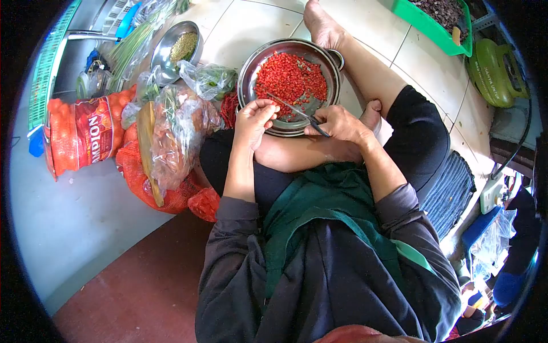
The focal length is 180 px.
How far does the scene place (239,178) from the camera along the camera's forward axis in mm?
352

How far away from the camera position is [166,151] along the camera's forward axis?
391 mm

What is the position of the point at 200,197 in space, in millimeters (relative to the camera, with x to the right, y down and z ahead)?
(-271, 71, 559)

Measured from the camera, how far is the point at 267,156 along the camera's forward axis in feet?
1.38

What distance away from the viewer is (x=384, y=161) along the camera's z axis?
0.29 metres

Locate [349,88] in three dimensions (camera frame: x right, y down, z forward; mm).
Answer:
(196, -247, 418)

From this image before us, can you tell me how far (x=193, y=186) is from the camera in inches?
21.91

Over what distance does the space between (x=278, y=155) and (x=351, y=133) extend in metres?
0.18

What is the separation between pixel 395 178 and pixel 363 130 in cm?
11.2

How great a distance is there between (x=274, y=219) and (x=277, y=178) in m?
0.10

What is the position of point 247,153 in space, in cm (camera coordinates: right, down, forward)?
(-6.5, -4.7, 34.9)

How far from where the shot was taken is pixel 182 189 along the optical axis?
541 millimetres

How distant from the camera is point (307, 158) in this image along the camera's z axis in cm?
43.7

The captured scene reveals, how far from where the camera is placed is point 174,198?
52.9 cm

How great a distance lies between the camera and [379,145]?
0.30m

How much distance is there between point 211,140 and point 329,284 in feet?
1.55
